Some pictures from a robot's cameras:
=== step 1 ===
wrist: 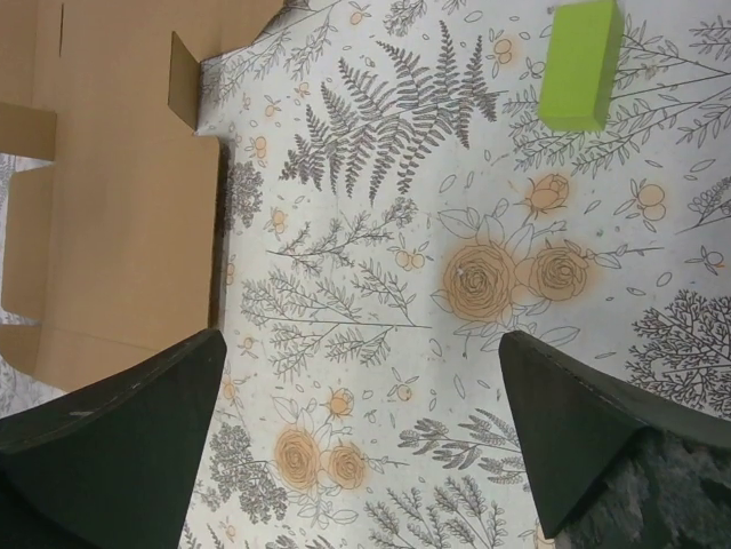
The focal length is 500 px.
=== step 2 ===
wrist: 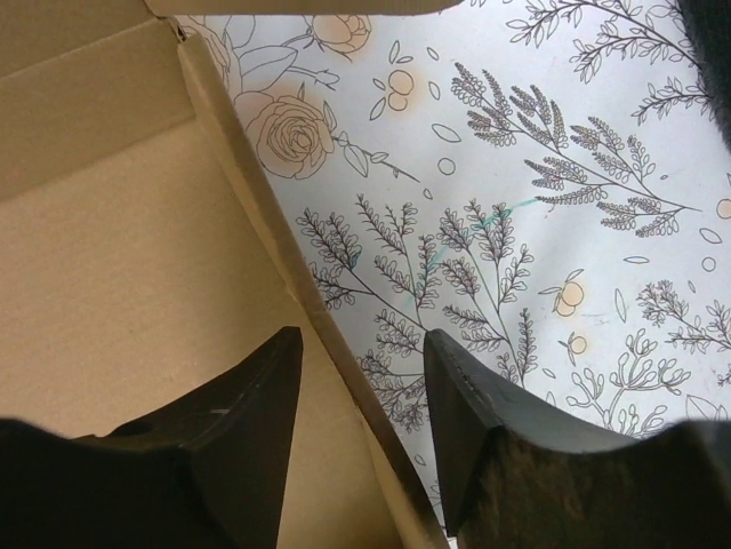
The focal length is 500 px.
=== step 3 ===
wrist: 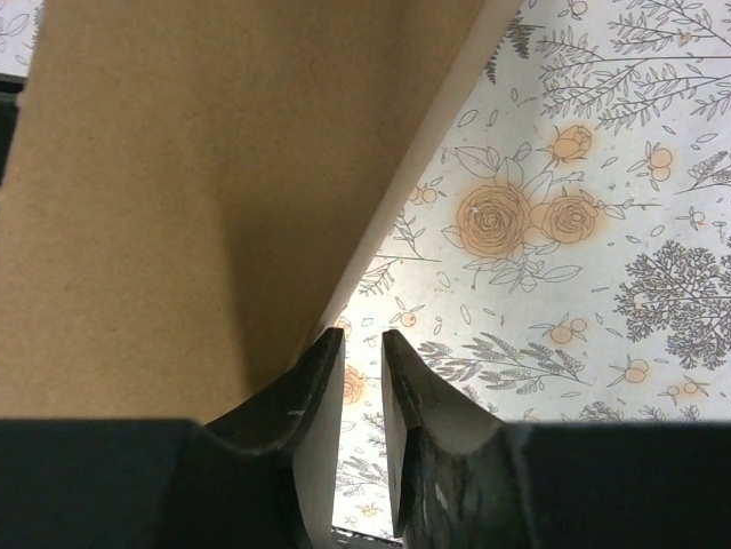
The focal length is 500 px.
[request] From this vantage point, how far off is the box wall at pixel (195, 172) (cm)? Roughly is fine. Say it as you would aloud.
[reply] eleven centimetres
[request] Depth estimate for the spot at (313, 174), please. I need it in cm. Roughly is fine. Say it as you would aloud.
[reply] twelve centimetres
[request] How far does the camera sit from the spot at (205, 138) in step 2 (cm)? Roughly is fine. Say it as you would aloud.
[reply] sixteen centimetres
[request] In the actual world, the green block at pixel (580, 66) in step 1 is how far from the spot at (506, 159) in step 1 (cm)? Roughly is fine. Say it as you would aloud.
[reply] six centimetres
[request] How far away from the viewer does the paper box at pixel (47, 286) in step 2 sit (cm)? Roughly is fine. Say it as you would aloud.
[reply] sixteen centimetres
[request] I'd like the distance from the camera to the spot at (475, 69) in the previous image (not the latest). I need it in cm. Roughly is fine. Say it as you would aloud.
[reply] seventeen centimetres
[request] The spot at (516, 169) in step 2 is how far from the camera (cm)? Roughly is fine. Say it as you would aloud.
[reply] eighteen centimetres
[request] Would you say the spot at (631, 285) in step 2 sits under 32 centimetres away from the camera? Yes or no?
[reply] yes
